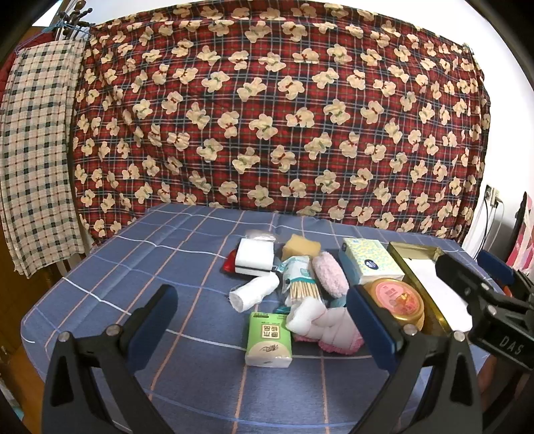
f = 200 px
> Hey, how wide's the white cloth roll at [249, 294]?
Roughly 0.031 m
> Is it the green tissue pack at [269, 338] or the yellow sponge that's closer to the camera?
The green tissue pack
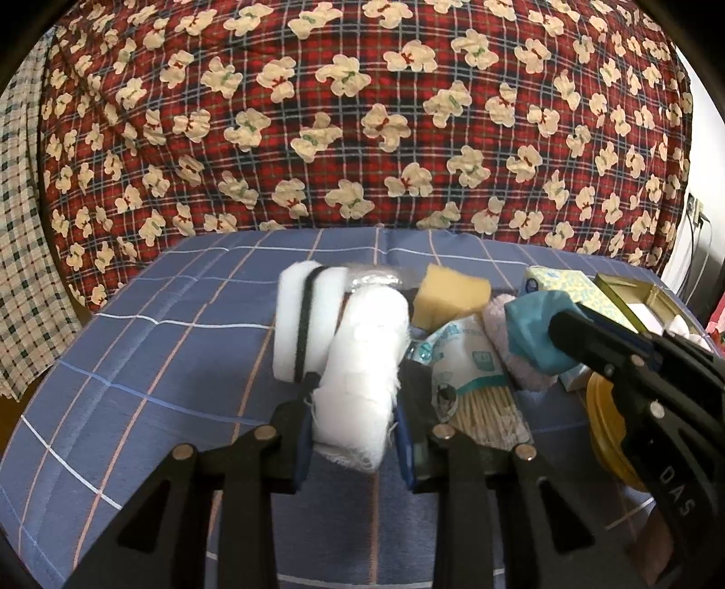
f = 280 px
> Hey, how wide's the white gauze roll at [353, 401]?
Roughly 0.028 m
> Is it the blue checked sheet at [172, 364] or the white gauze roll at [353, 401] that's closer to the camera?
The white gauze roll
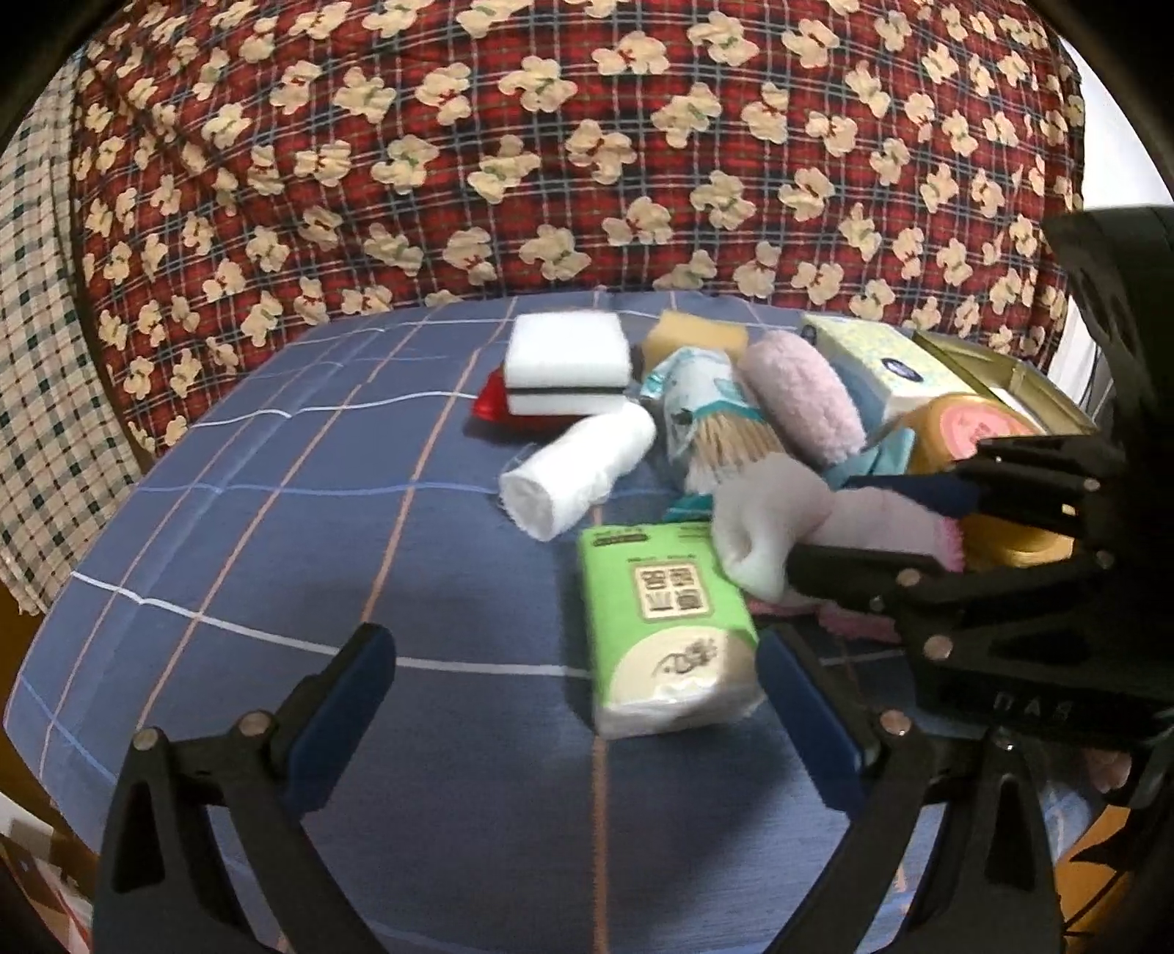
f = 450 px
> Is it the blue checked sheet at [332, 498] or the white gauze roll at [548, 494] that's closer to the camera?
The white gauze roll
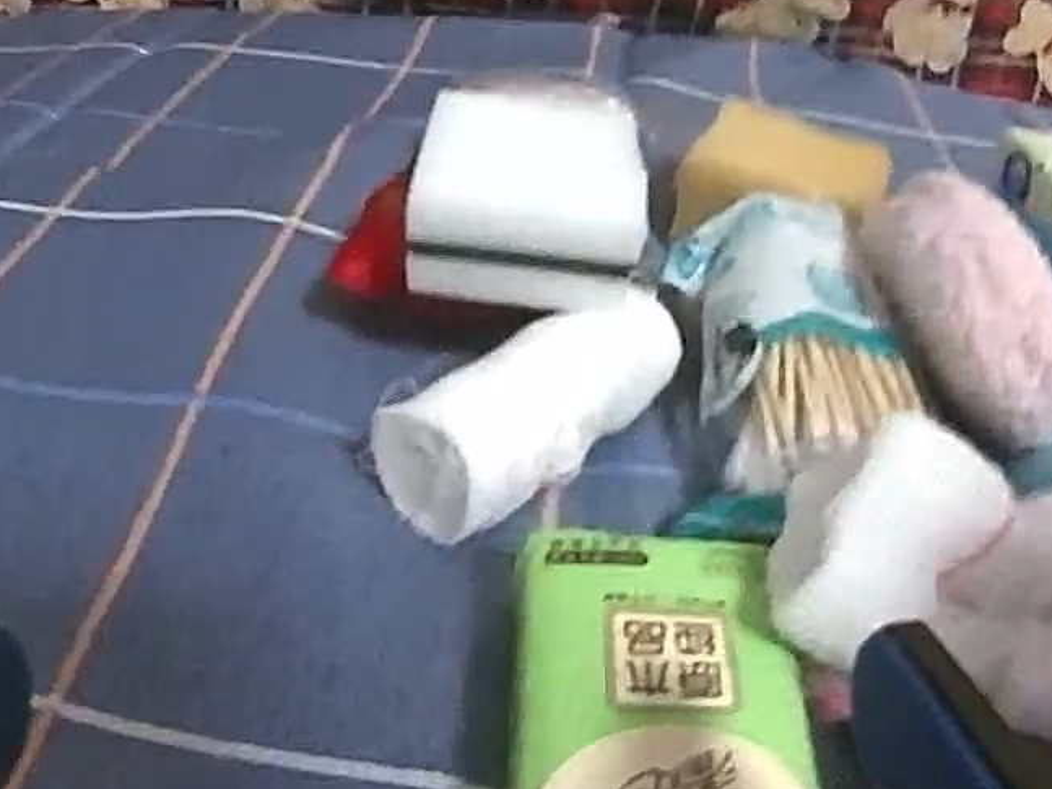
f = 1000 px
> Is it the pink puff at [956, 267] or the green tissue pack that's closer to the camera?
The green tissue pack
